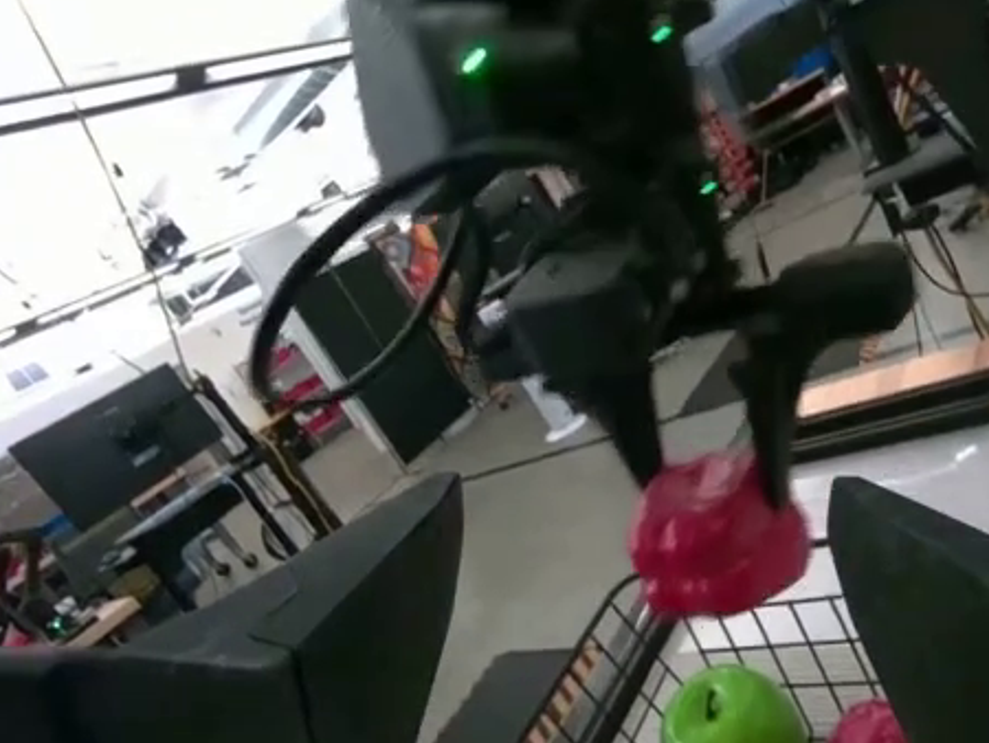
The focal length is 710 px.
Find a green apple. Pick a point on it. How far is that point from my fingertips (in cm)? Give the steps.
Where the fingertips would meet: at (650, 504), depth ≈ 11.0 cm
Green apple: at (721, 715), depth ≈ 39.2 cm
Ahead = object depth − fingertip depth = 39.2 − 11.0 = 28.2 cm
Right of the fingertips ≈ 6.6 cm
Down from the fingertips ≈ 16.7 cm
Distance = √(ahead² + right² + down²) = √(28.2² + 6.6² + 16.7²) = 33.4 cm
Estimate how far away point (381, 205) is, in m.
0.250
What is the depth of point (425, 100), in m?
0.231
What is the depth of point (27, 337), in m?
3.904
